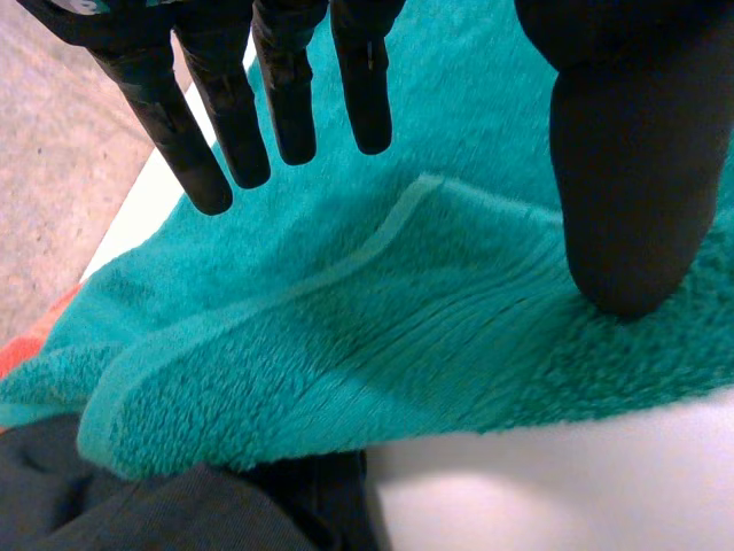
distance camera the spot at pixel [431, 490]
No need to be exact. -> Measured from the camera, the spot at pixel [431, 490] is 14 cm away.
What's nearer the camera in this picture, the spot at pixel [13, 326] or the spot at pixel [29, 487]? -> Checking the spot at pixel [13, 326] against the spot at pixel [29, 487], the one with less depth is the spot at pixel [29, 487].
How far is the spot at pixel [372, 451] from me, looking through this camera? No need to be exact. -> From where the picture was taken, the spot at pixel [372, 451] is about 16 cm away.
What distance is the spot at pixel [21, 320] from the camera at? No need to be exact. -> The distance between the lens and the spot at pixel [21, 320] is 44 cm.
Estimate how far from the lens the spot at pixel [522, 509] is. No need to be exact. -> The estimated depth of the spot at pixel [522, 509] from the camera is 13 cm.
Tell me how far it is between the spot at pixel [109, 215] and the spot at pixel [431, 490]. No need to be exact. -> Taking depth into account, the spot at pixel [109, 215] and the spot at pixel [431, 490] are 48 cm apart.
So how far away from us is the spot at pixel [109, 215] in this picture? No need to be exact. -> The camera sees the spot at pixel [109, 215] at a depth of 49 cm.
